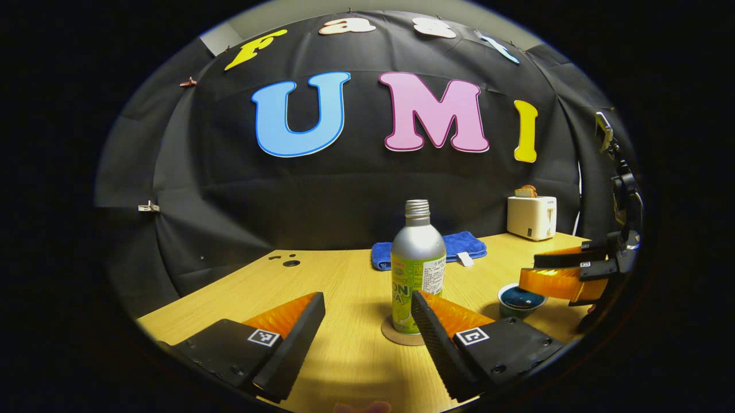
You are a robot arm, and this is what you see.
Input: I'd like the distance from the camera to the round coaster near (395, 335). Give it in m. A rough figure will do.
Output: The z-distance from the camera to the round coaster near (395, 335) is 0.19 m.
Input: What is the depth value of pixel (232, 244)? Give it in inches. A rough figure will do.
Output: Looking through the camera, pixel (232, 244) is about 20 in away.
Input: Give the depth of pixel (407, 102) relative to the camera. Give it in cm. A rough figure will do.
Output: Along the camera's viewing axis, pixel (407, 102) is 42 cm out.
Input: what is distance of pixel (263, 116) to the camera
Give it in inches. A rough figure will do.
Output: From the lens, pixel (263, 116) is about 16 in away.
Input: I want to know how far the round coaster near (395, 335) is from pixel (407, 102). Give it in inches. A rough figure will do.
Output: The real-world distance between the round coaster near (395, 335) and pixel (407, 102) is approximately 23 in.
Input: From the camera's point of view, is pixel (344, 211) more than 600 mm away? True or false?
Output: False
